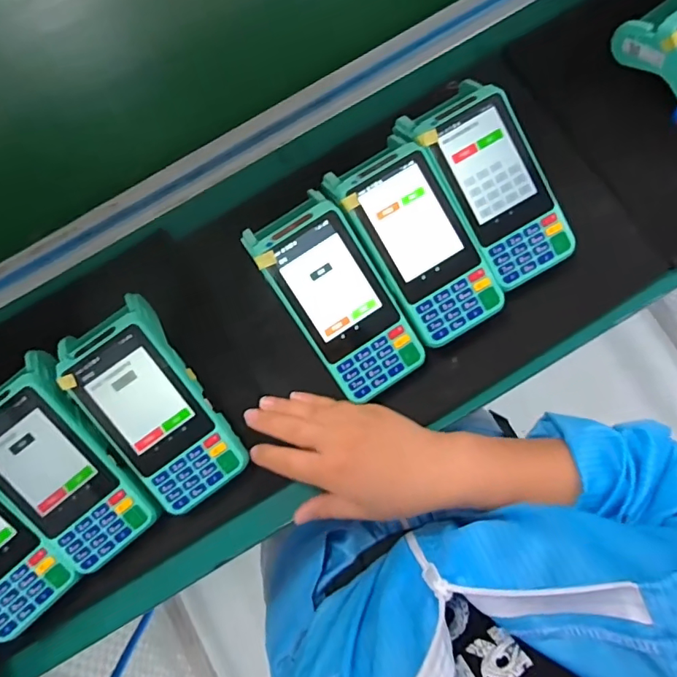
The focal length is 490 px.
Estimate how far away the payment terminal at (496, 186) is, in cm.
39.4
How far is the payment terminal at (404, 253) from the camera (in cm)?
39.3
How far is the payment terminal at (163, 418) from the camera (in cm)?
37.8
